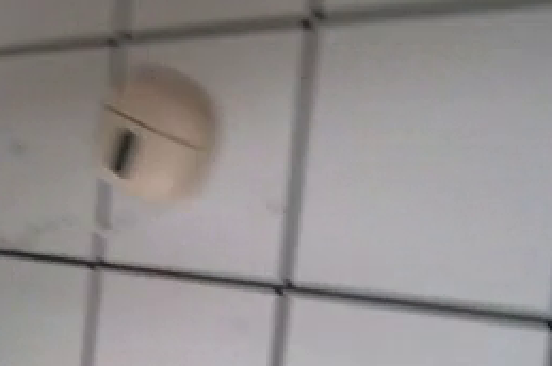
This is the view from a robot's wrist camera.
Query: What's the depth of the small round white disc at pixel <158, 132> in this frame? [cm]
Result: 32.7
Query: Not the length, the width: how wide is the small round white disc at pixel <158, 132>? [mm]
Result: 47
